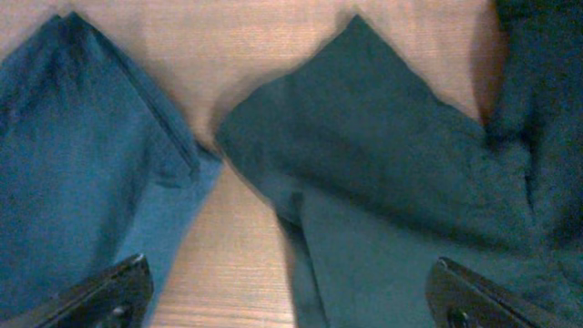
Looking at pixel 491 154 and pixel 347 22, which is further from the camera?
pixel 347 22

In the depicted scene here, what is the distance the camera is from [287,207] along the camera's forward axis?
266 mm

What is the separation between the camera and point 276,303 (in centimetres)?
27.5

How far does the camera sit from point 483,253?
0.816 ft

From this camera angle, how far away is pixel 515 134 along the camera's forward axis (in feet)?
0.858

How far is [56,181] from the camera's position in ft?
0.929

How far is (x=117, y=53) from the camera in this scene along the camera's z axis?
0.968 feet

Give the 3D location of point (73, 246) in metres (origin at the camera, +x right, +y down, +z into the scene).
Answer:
(-0.202, 0.079, 0.275)

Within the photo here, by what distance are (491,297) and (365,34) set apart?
276 millimetres

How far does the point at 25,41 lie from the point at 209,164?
8.91 inches

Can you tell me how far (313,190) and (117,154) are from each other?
0.619 ft

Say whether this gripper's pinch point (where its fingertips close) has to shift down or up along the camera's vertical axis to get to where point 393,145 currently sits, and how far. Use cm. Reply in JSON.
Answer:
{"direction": "up", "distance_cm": 5.1}

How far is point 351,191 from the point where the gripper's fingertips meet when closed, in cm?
17.2

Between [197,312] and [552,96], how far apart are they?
373mm

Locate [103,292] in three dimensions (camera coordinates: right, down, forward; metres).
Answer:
(-0.045, 0.031, 0.071)

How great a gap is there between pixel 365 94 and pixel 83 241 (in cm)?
30.1

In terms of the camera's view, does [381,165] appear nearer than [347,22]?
Yes

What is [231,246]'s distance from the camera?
282 mm

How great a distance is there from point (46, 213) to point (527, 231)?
0.439 m

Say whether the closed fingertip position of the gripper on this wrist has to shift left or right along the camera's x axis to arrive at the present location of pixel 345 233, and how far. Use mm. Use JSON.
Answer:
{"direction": "right", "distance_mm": 48}

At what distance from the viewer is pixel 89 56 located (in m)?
0.293

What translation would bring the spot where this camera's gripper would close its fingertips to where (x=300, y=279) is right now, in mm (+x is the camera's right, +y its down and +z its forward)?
(10, 70, 171)

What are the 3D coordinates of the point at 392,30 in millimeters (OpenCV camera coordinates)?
(106, -136, 301)

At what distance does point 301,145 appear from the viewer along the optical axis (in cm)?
26.9
